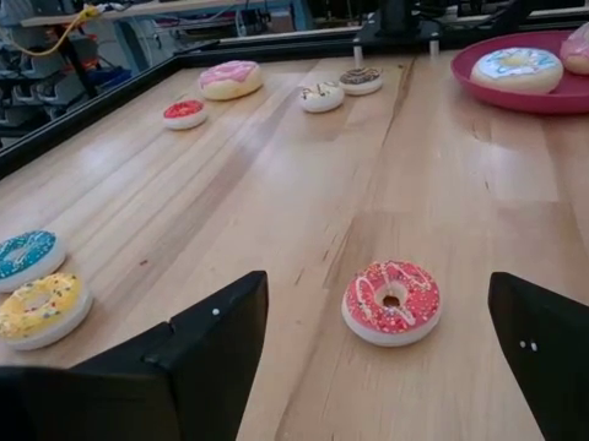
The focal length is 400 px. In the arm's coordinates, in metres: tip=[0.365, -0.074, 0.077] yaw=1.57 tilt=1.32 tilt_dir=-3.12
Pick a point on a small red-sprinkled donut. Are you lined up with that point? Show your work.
Small red-sprinkled donut: pixel (390, 300)
Spot straight below the gripper: (389, 440)
Gap right in the picture ≈ 0.006 m
Gap up in the picture ≈ 0.066 m
Picture right, in the arm's axes = (cos(yaw), sin(yaw)) = (cos(1.57), sin(1.57)) = (0.001, 1.000)
Picture up, in the arm's axes = (-sin(yaw), cos(yaw)) = (-1.000, 0.001)
Move = gap right × picture right + gap up × picture up = 0.006 × (0.001, 1.000) + 0.066 × (-1.000, 0.001) = (-0.066, 0.006) m
New position = tip + move = (0.365, -0.074) + (-0.066, 0.006) = (0.299, -0.068) m
Length of the move = √((-0.066)² + 0.006²) = 0.066 m
Lined up (within 0.02 m)? 0.066 ≥ 0.02, so no
